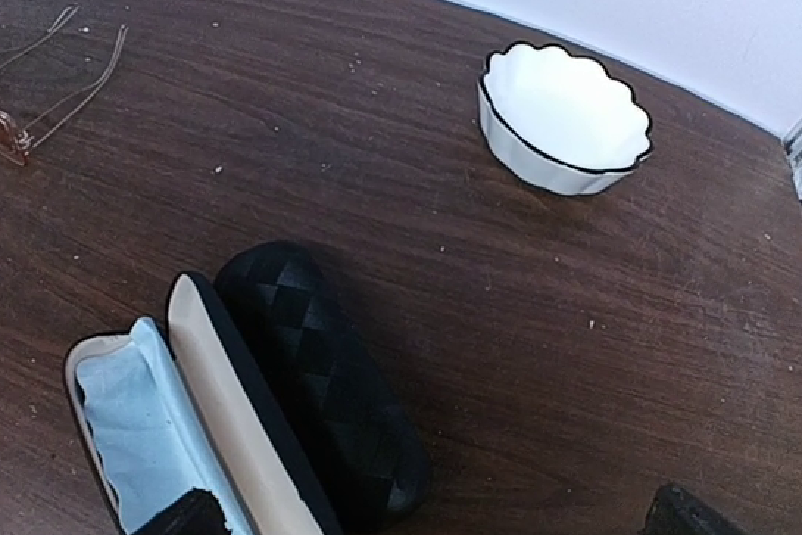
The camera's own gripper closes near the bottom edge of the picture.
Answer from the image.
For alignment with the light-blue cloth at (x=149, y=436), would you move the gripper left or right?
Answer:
left
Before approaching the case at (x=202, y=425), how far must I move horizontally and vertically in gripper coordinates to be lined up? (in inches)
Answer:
left: 4.4 inches, down: 3.0 inches
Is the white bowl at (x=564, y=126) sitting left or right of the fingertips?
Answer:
right
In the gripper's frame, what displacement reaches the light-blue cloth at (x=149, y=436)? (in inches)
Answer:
left: 5.5 inches, down: 3.1 inches, forward: 3.7 inches
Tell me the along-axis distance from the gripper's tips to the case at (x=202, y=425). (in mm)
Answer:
around 103 millimeters
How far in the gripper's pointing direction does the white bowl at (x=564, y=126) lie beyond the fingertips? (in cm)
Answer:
around 32.9 centimeters
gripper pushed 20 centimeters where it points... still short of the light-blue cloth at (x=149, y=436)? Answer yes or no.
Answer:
no
